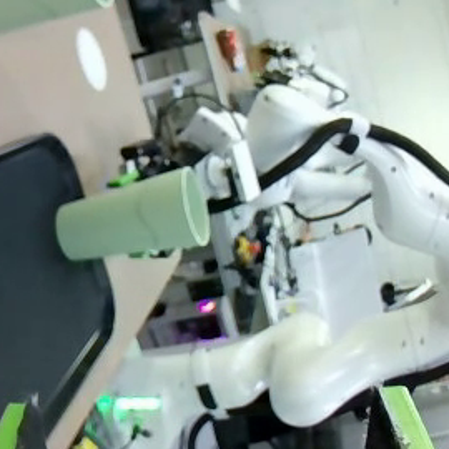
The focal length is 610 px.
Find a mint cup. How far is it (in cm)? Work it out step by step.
Position in the image: (157, 213)
Opposite edges: (58, 240), (205, 204)
Apparent span = √((205 − 58)² + (240 − 204)²) = 151 px
Real span ≈ 17.2 cm
Distance from the camera = focal length × real span / apparent span = 610 × 17.2 / 151 = 69.5 cm
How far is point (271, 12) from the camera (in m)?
4.84
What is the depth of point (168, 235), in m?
0.64
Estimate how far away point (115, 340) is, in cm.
77.5
